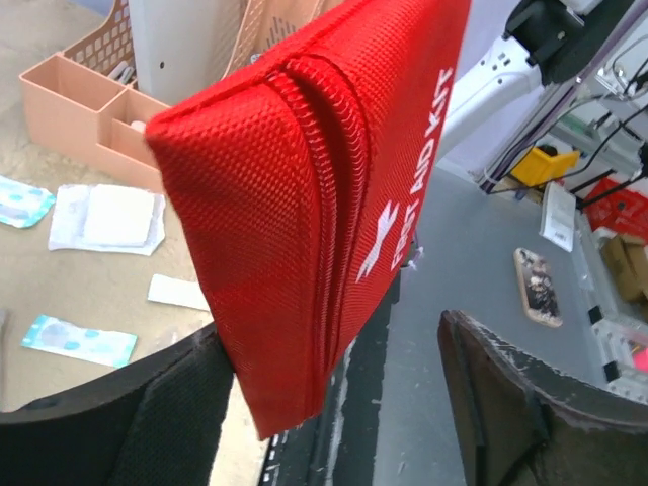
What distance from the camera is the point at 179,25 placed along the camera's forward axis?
53.8 centimetres

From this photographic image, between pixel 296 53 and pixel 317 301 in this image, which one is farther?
pixel 317 301

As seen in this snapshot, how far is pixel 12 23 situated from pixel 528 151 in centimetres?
86.1

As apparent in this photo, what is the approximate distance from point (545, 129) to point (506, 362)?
78.3 centimetres

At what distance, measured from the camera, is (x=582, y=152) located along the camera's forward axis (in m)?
0.99

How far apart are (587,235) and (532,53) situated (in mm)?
631

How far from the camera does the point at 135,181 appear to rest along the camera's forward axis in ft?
1.87

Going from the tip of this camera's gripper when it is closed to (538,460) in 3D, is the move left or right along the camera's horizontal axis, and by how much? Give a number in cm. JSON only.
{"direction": "right", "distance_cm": 2.4}

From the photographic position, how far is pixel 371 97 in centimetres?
8.7

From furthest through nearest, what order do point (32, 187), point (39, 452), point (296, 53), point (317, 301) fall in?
point (32, 187) > point (317, 301) > point (296, 53) > point (39, 452)

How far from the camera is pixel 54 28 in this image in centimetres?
69.6

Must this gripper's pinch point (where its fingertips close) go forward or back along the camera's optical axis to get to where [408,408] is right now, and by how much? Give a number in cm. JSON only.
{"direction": "forward", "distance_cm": 36.0}

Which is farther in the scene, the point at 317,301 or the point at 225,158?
the point at 317,301

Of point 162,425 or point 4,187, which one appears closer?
point 162,425

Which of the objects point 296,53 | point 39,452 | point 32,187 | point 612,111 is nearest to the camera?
point 39,452

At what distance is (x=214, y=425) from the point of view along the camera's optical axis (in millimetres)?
111

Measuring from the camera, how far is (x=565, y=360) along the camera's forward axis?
65.4 centimetres

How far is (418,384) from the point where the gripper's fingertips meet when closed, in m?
0.43

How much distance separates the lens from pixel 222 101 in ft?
0.23

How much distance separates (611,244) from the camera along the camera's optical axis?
265.5cm

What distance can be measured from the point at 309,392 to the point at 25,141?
0.56 metres

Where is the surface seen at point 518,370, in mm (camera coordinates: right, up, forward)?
(43, -28, 92)

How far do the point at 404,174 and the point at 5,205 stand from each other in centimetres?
50.7

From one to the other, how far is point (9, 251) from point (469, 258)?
2.015 ft

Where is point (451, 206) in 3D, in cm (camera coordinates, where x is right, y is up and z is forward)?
(23.8, 6.9, 79.2)

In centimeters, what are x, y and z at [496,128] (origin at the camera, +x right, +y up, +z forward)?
(33.1, 22.0, 80.3)

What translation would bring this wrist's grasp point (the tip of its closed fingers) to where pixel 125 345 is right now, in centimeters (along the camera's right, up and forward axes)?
(-20.2, -7.5, 29.9)
